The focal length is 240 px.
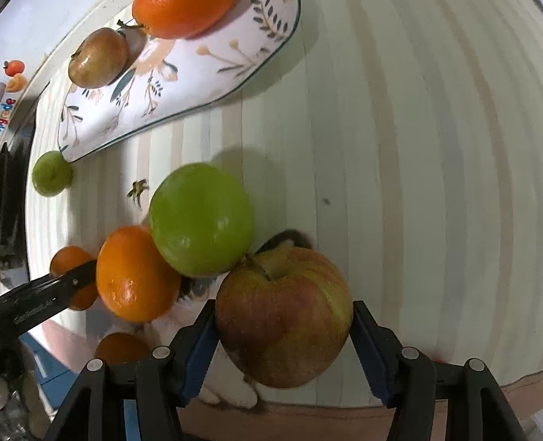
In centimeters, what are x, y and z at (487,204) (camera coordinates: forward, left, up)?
(10.7, -13.3, 1.3)

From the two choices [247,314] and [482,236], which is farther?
[482,236]

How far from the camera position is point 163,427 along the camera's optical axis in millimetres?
37

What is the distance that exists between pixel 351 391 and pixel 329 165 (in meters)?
0.151

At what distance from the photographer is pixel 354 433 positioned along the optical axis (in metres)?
0.127

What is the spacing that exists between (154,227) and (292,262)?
68 millimetres

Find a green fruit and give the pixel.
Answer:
(202, 218)

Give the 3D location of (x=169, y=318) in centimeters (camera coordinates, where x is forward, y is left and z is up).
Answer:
(17.0, 8.2, -7.5)

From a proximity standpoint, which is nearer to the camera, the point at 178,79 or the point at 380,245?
the point at 380,245

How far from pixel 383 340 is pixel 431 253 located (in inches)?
2.90

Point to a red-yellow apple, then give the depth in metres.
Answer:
[284, 318], 0.079 metres

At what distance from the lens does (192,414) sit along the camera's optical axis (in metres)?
0.169

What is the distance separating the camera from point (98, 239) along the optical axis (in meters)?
0.196

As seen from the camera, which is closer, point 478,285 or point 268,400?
point 478,285

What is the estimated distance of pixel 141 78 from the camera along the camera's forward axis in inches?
6.82

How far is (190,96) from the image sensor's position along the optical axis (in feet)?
0.499

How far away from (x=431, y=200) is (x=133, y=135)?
0.230 meters

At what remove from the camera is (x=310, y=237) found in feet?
0.459

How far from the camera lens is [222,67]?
0.484ft
